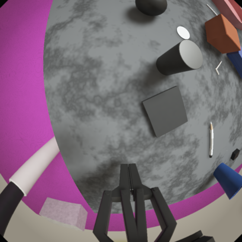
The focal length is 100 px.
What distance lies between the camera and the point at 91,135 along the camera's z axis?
0.454 ft

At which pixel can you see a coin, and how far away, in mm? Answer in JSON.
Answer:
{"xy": [183, 33], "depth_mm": 94}

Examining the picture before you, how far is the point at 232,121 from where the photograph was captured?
0.465 feet

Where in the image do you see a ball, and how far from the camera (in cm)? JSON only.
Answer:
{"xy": [150, 10], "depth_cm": 6.8}

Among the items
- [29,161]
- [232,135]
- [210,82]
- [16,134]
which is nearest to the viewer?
[210,82]

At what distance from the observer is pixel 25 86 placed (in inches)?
31.51

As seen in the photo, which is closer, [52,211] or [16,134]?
[16,134]

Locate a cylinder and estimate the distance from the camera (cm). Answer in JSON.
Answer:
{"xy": [180, 58], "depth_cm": 6.3}

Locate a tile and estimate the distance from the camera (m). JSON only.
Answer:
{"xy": [165, 111], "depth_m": 0.124}

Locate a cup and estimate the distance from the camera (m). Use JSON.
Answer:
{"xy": [220, 175], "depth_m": 0.156}

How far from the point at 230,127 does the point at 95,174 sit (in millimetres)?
319

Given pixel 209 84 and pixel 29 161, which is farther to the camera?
pixel 29 161

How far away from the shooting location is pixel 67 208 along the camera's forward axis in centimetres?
126.6

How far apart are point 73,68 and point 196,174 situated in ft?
1.06

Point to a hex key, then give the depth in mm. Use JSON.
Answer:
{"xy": [216, 67], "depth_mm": 107}

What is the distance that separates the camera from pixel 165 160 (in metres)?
0.16

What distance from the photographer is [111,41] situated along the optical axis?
103mm

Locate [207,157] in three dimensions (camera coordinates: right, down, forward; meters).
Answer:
(0.197, 0.084, 0.165)

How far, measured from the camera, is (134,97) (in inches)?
4.92

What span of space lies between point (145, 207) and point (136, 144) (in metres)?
0.22

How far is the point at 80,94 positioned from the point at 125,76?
60mm

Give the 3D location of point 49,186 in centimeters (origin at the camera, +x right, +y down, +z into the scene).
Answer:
(-130.0, 119.0, 128.2)

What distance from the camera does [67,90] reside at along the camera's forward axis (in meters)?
0.12
